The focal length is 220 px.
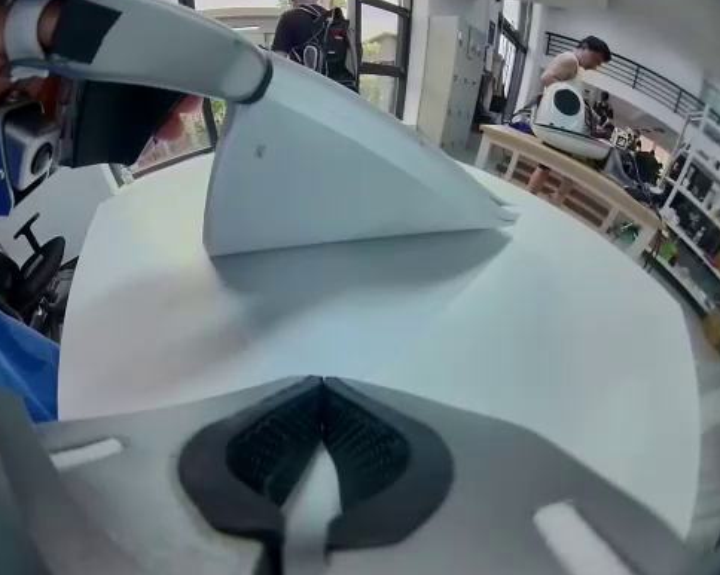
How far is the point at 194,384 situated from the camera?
0.101 meters

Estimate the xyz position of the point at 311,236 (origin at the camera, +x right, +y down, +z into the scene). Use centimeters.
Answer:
(-3.9, -4.1, 17.7)

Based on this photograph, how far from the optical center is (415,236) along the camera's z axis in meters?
0.202

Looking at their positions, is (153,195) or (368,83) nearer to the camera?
(153,195)

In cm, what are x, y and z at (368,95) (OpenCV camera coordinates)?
(19.9, -255.3, 241.9)

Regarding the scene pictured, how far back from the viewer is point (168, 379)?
98 millimetres

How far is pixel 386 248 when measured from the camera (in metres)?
0.186

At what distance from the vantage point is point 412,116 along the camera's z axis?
8.898 feet

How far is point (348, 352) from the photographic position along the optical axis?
125 millimetres

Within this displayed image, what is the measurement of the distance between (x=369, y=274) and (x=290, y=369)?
8.7 cm

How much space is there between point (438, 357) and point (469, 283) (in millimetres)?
71

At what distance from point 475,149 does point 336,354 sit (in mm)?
4341

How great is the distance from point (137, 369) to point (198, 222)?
0.164 metres

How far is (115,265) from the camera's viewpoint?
146 mm

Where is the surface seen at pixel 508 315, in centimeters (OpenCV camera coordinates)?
(10.8, 2.2, 15.3)

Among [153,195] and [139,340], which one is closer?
[139,340]

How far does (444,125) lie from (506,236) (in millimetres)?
3263

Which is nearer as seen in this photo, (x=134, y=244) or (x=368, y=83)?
(x=134, y=244)

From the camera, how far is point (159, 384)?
0.313 feet

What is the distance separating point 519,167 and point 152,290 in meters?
3.893

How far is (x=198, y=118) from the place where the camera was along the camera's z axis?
1340 millimetres

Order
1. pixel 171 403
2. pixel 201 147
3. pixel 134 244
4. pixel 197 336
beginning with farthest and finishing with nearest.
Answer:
pixel 201 147 → pixel 134 244 → pixel 197 336 → pixel 171 403

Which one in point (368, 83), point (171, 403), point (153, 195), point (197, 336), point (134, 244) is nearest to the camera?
point (171, 403)
